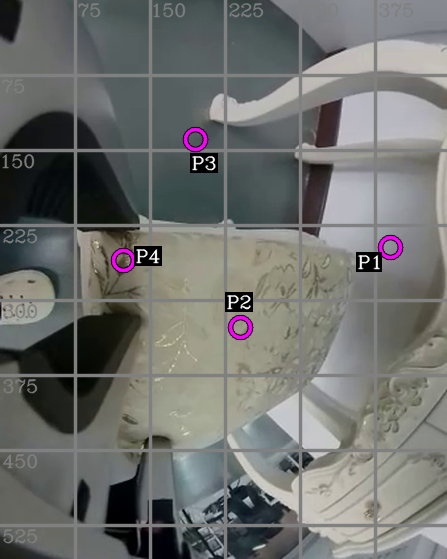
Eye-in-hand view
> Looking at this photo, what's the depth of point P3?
47.0 centimetres
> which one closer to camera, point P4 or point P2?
Point P4
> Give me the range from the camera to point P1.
51.7 centimetres
